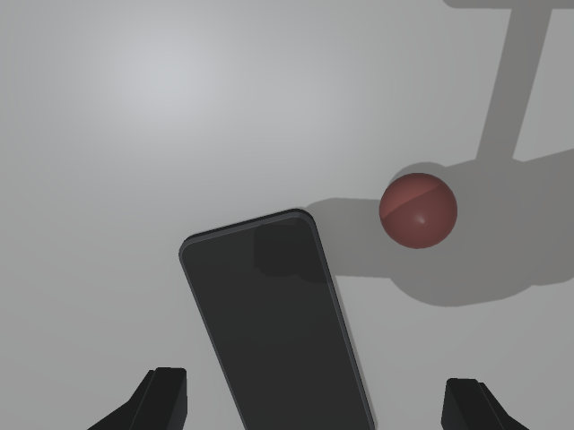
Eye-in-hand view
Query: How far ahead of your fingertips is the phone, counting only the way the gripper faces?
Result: Depth-wise, along the approach, the phone lies in front of the fingers by 93 mm.
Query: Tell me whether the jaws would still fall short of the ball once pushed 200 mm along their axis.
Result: No.
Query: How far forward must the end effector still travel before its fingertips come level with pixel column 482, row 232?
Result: The forward distance from the fingertips along the tool axis to pixel column 482, row 232 is 97 mm.
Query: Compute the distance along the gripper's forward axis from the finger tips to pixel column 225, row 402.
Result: The approach-axis offset between the TCP and pixel column 225, row 402 is 104 mm.
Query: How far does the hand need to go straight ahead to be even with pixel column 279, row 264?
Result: The along-axis distance from the fingertips to pixel column 279, row 264 works out to 92 mm.
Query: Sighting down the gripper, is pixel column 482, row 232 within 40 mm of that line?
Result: No.
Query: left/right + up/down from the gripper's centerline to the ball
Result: To center the ball on the tool axis, the gripper moves 44 mm to the right and 42 mm up.
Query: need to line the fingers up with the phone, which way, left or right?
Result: Relative to my fingers, the phone is on my left.
